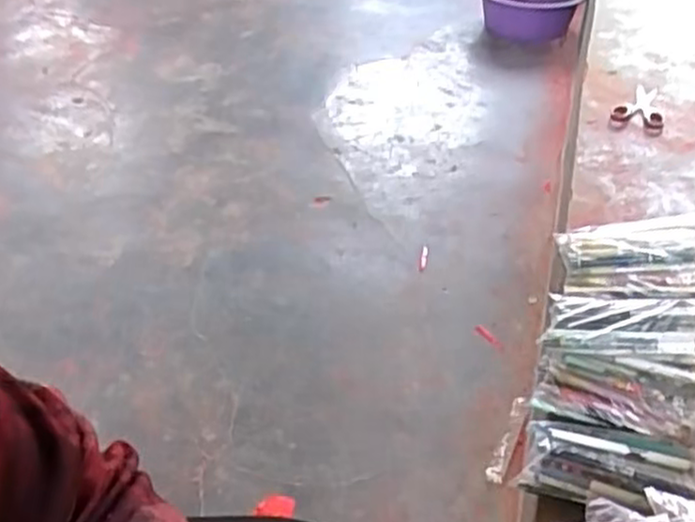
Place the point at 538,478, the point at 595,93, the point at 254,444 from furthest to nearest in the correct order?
the point at 595,93, the point at 254,444, the point at 538,478

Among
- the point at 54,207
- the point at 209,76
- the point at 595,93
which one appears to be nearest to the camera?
the point at 595,93

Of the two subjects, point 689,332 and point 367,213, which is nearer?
point 689,332

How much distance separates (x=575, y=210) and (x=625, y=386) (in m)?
0.367

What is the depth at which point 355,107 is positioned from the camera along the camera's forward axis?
161.6cm

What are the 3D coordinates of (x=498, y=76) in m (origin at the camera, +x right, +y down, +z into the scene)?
(0.348, -0.425, 1.711)

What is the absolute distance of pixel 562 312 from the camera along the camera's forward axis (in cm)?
75.1

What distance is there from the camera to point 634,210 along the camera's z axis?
1023mm

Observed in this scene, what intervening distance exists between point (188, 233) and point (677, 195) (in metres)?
0.802

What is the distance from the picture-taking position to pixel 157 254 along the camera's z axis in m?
1.260

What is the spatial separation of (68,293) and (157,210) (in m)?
0.215

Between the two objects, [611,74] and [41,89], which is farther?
[41,89]

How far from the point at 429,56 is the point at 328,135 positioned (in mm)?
410

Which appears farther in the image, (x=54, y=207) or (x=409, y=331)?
(x=54, y=207)

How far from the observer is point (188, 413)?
986 millimetres

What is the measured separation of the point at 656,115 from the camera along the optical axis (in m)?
1.179

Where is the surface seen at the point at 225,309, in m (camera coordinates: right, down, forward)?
(-0.187, 0.074, 1.148)

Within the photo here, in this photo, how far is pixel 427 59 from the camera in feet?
5.810

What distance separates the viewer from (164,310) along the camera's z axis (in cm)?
115.1

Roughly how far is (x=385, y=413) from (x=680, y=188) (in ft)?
1.743

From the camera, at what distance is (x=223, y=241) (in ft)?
4.150

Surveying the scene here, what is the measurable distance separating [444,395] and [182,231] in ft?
1.900

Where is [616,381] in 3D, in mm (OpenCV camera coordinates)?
(262, 118, 722)
